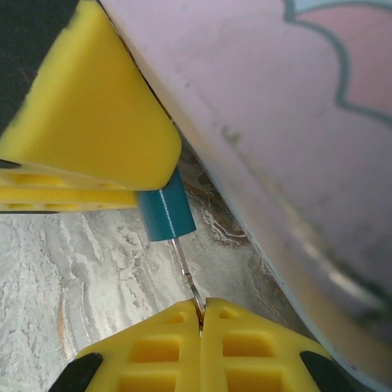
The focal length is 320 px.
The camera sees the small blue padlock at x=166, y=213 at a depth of 3.2 inches.
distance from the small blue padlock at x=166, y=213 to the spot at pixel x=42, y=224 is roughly 4.0 inches
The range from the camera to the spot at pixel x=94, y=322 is 4.9 inches.
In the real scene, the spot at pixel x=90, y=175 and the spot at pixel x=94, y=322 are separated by 3.3 inches, point to point.
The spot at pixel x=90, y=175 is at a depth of 2.5 inches.
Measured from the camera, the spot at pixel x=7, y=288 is 5.8 inches away.
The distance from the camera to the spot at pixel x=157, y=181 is 3.1 inches.
